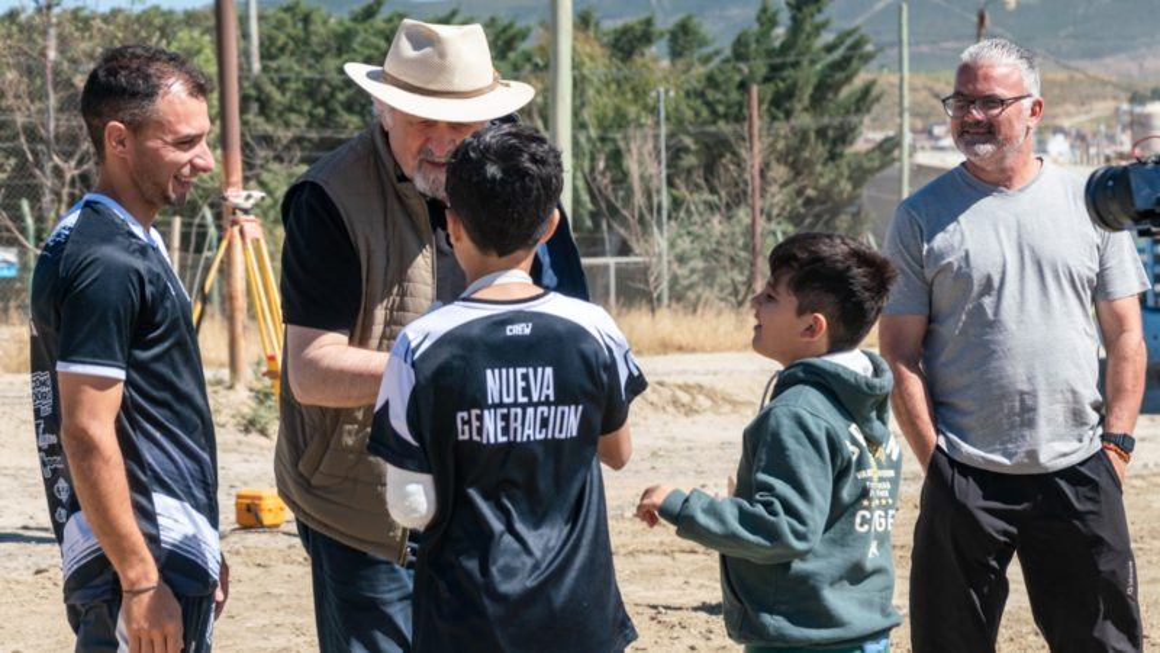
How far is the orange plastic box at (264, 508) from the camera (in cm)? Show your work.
Endpoints: (235, 508), (286, 508)
True size ~ 28.9 cm
Apparent size = 286 - 235 = 51 px
Focal length ~ 1760 px
Distance = focal length * true size / apparent size = 1760 * 28.9 / 51 = 997.3 cm
